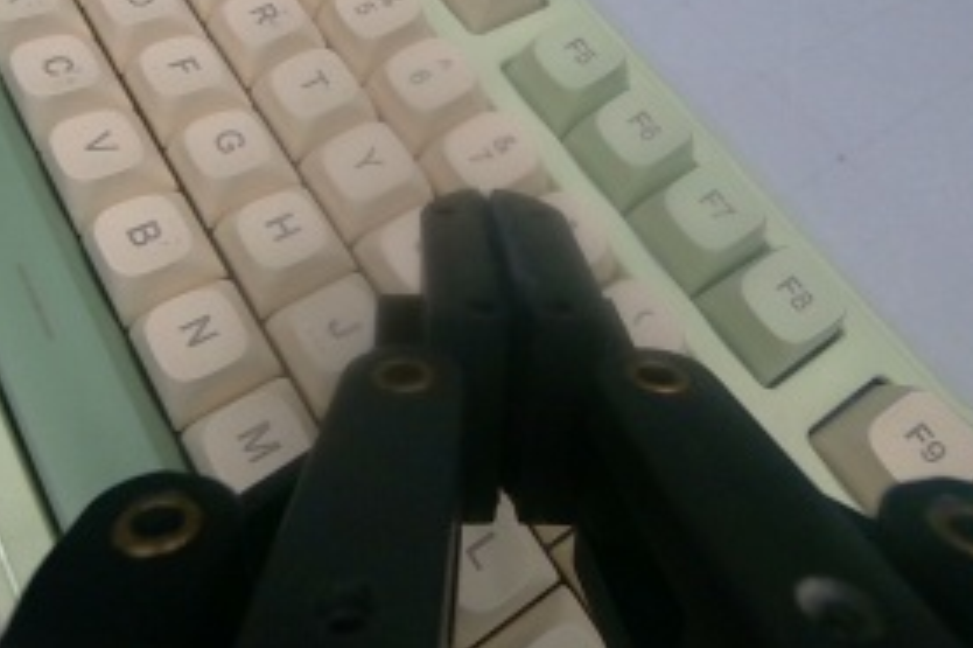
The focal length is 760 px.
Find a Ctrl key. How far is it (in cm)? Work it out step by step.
Position in the image: (894, 439)
Opposite edges: (828, 460), (963, 421)
Apparent size = √((963 − 828)² + (460 − 421)²) = 141 px
True size ≈ 2.0 cm
Depth = focal length × true size / apparent size = 760 × 2.0 / 141 = 10.8 cm
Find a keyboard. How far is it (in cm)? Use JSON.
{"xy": [183, 33], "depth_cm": 13.9}
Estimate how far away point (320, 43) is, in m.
0.141
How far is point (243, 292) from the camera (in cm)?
12.1
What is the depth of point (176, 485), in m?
0.061
